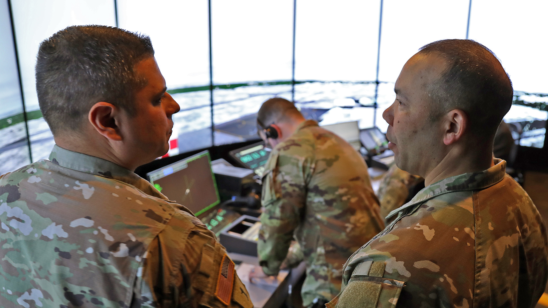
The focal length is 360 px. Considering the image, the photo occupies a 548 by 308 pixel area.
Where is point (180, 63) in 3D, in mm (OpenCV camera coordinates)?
(-868, -847, 3340)

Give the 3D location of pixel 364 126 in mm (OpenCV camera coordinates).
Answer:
(1039, -318, 4105)

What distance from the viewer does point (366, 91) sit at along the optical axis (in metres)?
5.03

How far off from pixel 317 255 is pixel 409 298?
3.62 feet

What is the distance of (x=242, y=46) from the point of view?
4.18 m

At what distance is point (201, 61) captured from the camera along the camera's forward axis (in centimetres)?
344

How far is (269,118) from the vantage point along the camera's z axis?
6.48ft

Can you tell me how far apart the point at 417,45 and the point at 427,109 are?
179 inches

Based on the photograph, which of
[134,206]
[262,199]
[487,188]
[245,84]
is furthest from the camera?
[245,84]

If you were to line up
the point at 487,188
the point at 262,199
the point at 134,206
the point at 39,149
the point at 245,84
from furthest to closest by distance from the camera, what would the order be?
the point at 245,84 > the point at 39,149 > the point at 262,199 > the point at 487,188 > the point at 134,206

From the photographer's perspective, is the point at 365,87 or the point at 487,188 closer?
the point at 487,188

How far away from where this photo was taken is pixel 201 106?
3.61 m

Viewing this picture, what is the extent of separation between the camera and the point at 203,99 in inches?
141

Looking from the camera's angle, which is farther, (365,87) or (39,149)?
(365,87)

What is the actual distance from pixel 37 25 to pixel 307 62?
10.3 ft

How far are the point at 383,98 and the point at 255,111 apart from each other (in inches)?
70.5

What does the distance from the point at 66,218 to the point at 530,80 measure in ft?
19.1

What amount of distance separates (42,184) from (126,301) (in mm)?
275

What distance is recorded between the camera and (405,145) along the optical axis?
88 centimetres

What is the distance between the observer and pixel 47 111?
0.72 metres

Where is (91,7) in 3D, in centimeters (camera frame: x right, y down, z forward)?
(-124, -100, 244)

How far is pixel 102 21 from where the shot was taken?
8.14ft

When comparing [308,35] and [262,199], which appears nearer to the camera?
[262,199]
